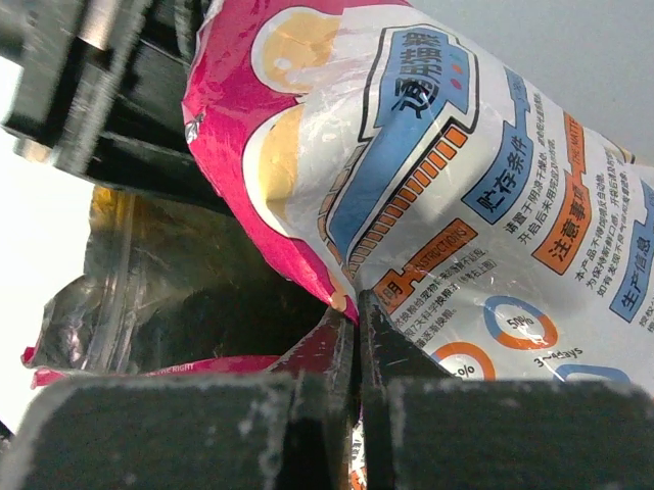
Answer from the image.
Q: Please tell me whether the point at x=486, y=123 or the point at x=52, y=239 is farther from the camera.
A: point at x=52, y=239
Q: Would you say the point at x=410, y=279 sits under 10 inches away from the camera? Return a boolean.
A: True
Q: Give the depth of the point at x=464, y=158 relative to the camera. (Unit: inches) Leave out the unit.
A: 4.8
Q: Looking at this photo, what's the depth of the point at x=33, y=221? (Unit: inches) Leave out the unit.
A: 15.1
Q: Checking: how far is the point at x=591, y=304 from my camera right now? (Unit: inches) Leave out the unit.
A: 5.6
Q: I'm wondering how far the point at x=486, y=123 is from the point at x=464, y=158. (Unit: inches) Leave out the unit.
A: 0.5
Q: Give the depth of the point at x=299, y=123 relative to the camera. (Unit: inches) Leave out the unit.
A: 4.6
